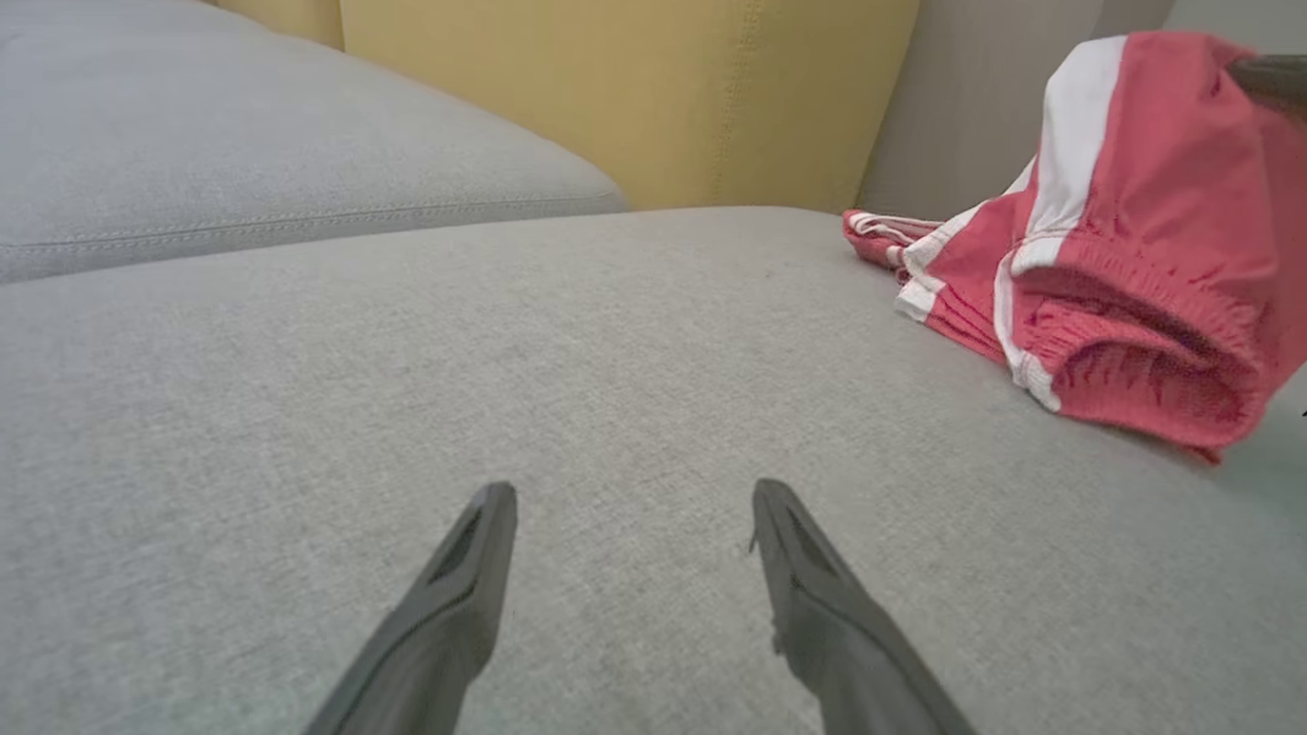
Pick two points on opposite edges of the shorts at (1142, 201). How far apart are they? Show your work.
True size ≈ 16.3 cm
Opposite edges: (1020, 387), (1244, 48)
Apparent size = √((1244 − 1020)² + (387 − 48)²) = 406 px
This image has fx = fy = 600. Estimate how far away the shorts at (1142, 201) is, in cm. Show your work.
Distance from the camera = focal length × true size ÷ apparent size = 600 × 16.3 ÷ 406 = 24.1 cm
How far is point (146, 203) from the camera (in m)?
0.387
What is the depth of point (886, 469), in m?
0.201
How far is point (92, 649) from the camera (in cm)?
10.4
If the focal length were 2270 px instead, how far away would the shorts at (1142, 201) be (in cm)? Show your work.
Distance from the camera = focal length × true size ÷ apparent size = 2270 × 16.3 ÷ 406 = 91.1 cm
